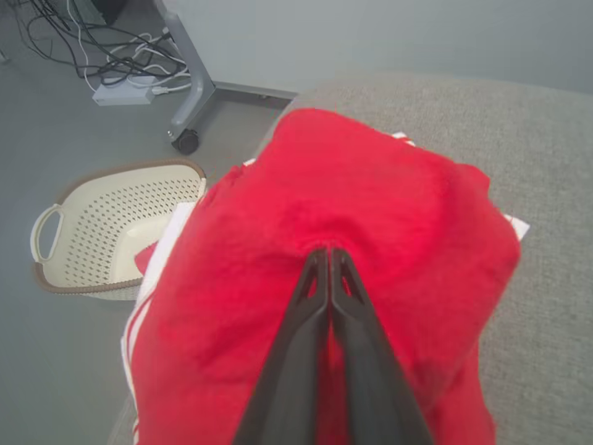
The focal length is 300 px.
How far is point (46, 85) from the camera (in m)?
0.987
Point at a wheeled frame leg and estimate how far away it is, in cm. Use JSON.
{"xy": [186, 111], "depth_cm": 73.7}
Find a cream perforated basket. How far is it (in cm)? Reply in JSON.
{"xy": [106, 228], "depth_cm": 62.9}
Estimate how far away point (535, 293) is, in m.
0.164
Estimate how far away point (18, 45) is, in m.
1.149
